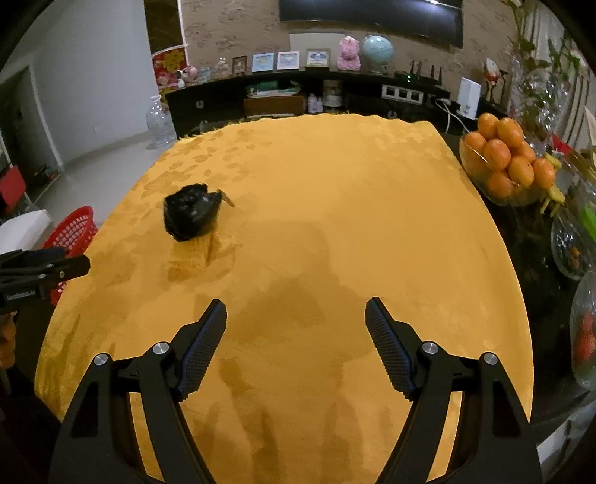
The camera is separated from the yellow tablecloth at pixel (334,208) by 264 mm.
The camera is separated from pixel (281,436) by 116 mm.
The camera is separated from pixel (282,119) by 484 mm.
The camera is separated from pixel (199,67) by 1046 mm.
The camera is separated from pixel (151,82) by 1296 mm.
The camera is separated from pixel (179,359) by 68 mm.
